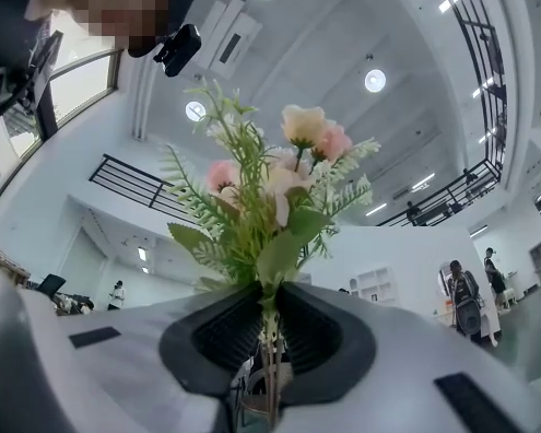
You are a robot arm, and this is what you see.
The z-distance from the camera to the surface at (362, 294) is 290.0 centimeters.
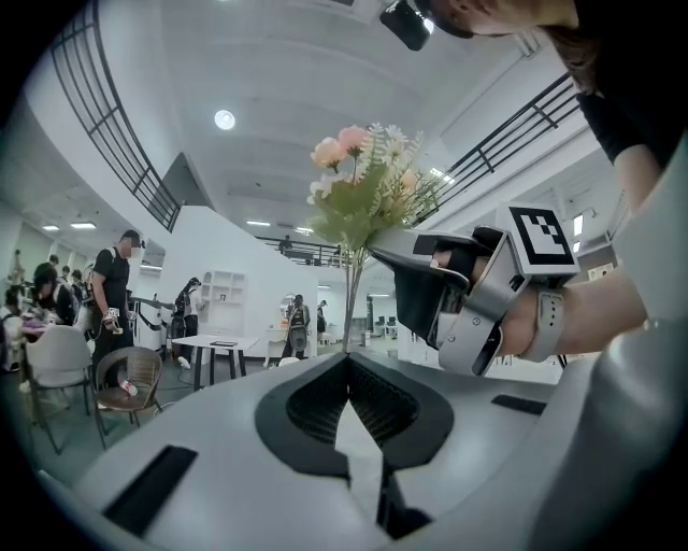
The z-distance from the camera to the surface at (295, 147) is 347.9 centimeters.
